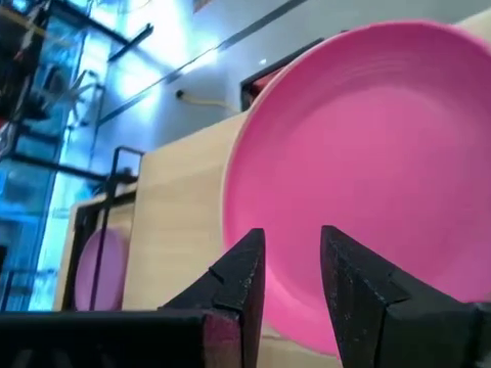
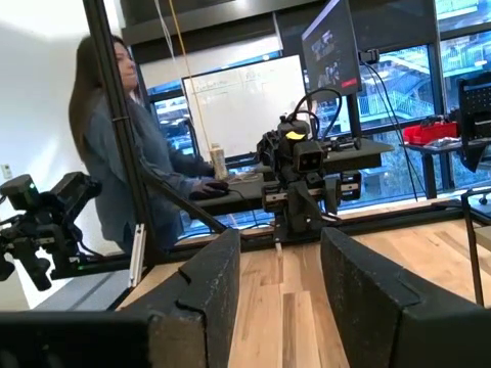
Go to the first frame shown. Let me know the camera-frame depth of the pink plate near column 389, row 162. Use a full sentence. The distance between the lens and the pink plate near column 389, row 162 is 0.209 m.
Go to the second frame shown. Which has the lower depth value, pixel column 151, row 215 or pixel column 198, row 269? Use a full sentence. Measured from the camera, the closer of pixel column 151, row 215 and pixel column 198, row 269 is pixel column 198, row 269.
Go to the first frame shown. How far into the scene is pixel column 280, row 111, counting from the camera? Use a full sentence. Pixel column 280, row 111 is at a depth of 0.258 m.
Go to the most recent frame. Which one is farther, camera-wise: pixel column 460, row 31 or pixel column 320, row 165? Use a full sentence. Between pixel column 460, row 31 and pixel column 320, row 165, the one lying at greater depth is pixel column 460, row 31.
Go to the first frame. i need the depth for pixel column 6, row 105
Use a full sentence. The camera's distance to pixel column 6, row 105 comes out to 2.123 m.
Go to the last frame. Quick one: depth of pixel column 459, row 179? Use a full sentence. Pixel column 459, row 179 appears at a camera distance of 3.320 m.
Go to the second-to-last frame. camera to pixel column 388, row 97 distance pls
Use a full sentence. Looking through the camera, pixel column 388, row 97 is about 0.219 m away.
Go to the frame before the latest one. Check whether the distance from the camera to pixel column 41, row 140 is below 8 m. Yes
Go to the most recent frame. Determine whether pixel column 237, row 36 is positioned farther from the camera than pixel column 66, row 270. Yes
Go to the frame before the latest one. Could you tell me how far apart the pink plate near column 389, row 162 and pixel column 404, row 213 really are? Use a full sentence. The distance of the pink plate near column 389, row 162 from pixel column 404, row 213 is about 0.035 m.
